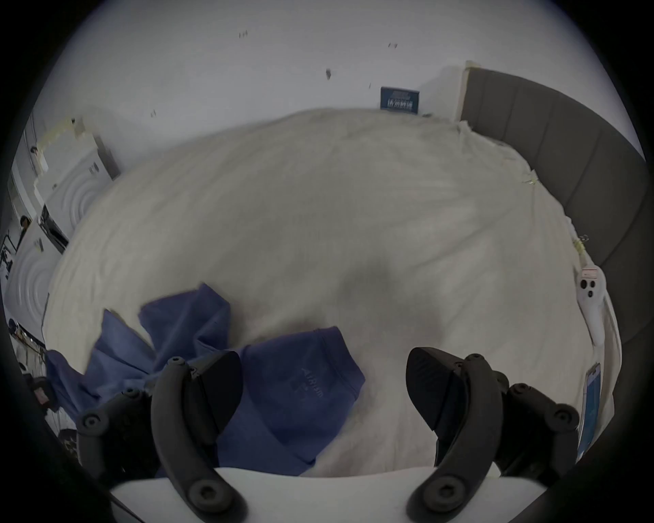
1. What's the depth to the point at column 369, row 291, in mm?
Approximately 169 millimeters.
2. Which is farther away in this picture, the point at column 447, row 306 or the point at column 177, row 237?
It's the point at column 177, row 237.
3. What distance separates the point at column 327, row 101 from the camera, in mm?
The camera is 652 millimeters from the point at column 327, row 101.
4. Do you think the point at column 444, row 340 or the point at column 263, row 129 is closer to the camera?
I'd say the point at column 444, row 340.
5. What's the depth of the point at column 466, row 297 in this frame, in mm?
That's 154 millimeters.
